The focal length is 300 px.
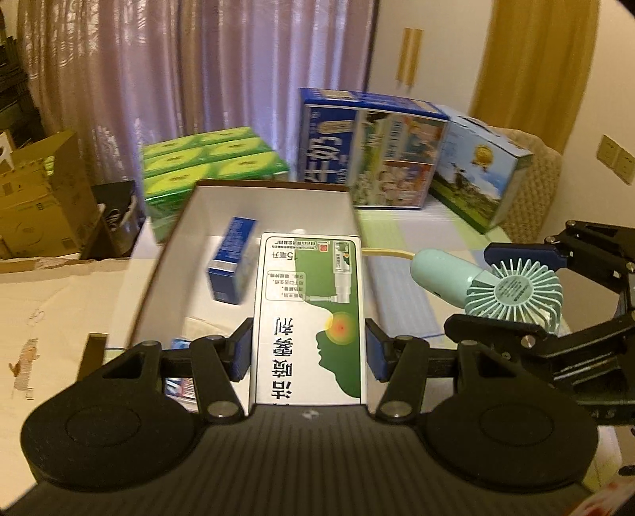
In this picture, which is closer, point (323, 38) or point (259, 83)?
point (323, 38)

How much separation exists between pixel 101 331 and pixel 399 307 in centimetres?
72.6

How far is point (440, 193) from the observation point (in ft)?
2.188

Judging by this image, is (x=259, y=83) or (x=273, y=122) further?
(x=273, y=122)

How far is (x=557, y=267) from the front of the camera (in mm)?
135

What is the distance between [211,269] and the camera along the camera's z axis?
1.243 feet

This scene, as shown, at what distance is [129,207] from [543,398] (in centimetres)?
168.0

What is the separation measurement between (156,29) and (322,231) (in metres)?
1.308

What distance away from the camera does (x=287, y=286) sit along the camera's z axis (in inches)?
5.84

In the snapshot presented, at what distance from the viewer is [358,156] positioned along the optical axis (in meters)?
0.526

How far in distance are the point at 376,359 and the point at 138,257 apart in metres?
0.479

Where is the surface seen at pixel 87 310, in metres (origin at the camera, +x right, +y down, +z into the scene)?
(-0.636, 0.165, 0.658)

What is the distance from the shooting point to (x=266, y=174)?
513mm

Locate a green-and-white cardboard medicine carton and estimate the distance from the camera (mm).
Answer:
(310, 318), 142 mm

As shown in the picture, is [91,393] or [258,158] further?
[258,158]

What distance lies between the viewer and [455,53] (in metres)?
0.626

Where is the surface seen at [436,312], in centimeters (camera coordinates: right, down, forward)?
(20.1, 9.6, 43.9)

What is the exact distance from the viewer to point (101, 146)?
125.8cm
